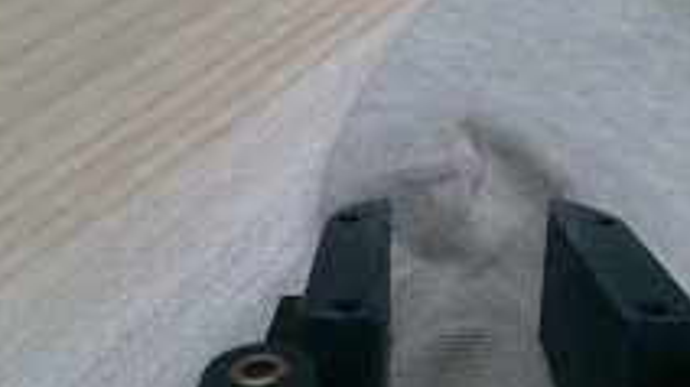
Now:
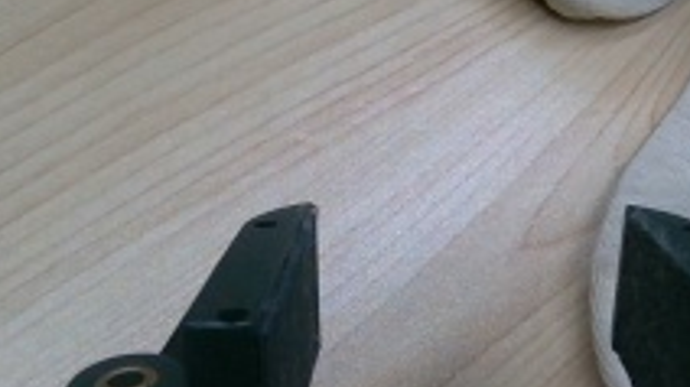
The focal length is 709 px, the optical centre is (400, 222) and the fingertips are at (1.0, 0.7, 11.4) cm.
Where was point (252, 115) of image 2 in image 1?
[1, 177]
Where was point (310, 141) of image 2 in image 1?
[78, 209]
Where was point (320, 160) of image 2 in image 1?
[90, 237]
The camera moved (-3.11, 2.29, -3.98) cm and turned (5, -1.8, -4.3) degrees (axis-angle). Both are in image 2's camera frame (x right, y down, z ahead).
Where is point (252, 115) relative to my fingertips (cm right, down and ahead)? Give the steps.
In image 1: (1, 177)
Lens distortion: small
Corrected for the turn = (1, 177) rotated by (-5, 1.8, 4.3) degrees = (33, 211)
Shift in x = 33 − 252 = -219 px
Pixels from centre = 33 − 400 = -367 px
Depth = (focal length × move right − pixels from centre × move ahead) ÷ shift = (709 × (-3.11) − (-367) × (-3.98)) ÷ (-219) = (-2204.99 − 1460.66) ÷ (-219) = -3665.65 ÷ (-219) = 16.7 cm
Right of the camera = (x − centre x) × depth ÷ focal length = (252 − 400) × 16.7 ÷ 709 = -3.5 cm
Down from the camera = (y − centre y) × depth ÷ focal length = (115 − 222) × 16.7 ÷ 709 = -2.5 cm
From the fingertips = (right, down, depth) − fingertips = (-3.5, -2.5, 16.7) − (1.0, 0.7, 11.4) = (-4.5, -3.2, 5.3) cm
Is that point where the fingertips would close? no
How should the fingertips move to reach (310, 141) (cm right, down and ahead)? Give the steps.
In image 1: (78, 209)
Lens distortion: small
Corrected for the turn = (78, 209) rotated by (-5, 1.8, 4.3) degrees = (104, 248)
Shift in x = 104 − 310 = -206 px
Pixels from centre = 104 − 400 = -296 px
Depth = (focal length × move right − pixels from centre × move ahead) ÷ shift = (709 × (-3.11) − (-296) × (-3.98)) ÷ (-206) = (-2204.99 − 1178.08) ÷ (-206) = -3383.07 ÷ (-206) = 16.4 cm
Right of the camera = (x − centre x) × depth ÷ focal length = (310 − 400) × 16.4 ÷ 709 = -2.1 cm
Down from the camera = (y − centre y) × depth ÷ focal length = (141 − 222) × 16.4 ÷ 709 = -1.9 cm
From the fingertips = (right, down, depth) − fingertips = (-2.1, -1.9, 16.4) − (1.0, 0.7, 11.4) = (-3.1, -2.6, 5.0) cm
Is that point where the fingertips would close? no
